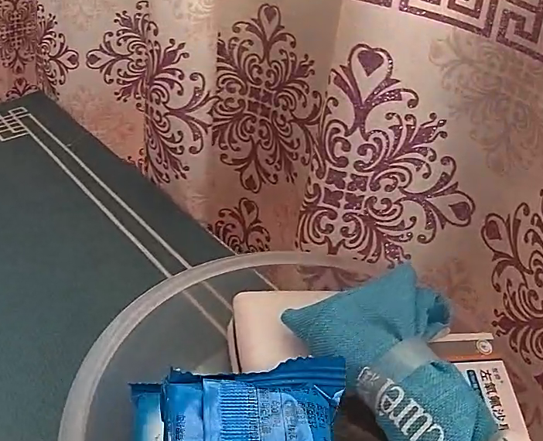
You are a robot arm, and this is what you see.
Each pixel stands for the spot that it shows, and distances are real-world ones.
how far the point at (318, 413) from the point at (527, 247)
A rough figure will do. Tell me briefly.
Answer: Around 15 centimeters, point to point.
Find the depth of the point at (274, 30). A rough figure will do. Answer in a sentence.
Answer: It's about 31 centimeters away.
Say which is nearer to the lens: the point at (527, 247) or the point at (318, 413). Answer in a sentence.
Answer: The point at (318, 413) sits closer.
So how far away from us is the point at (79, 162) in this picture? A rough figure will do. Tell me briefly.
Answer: Somewhere near 36 centimeters.
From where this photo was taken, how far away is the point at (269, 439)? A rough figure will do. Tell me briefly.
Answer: 10 centimeters from the camera.
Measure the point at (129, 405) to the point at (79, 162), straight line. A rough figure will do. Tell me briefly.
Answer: 24 centimeters
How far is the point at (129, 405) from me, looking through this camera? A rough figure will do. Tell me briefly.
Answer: 17 centimeters from the camera.
